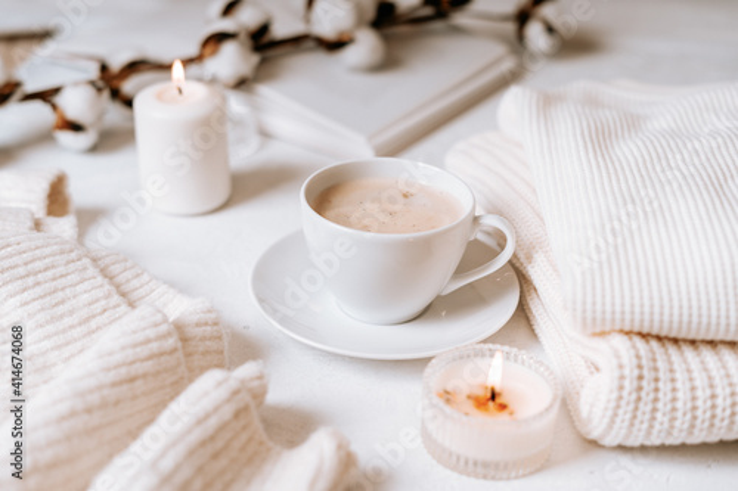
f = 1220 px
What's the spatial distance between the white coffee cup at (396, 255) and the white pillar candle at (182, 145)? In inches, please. 8.1
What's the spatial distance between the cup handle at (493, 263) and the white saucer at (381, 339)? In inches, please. 3.0
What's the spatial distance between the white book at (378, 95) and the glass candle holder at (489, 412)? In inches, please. 15.2
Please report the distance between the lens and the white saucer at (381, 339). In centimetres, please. 66.2
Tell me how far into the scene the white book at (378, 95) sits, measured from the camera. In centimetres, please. 92.4
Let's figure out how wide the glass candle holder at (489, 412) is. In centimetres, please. 6.7
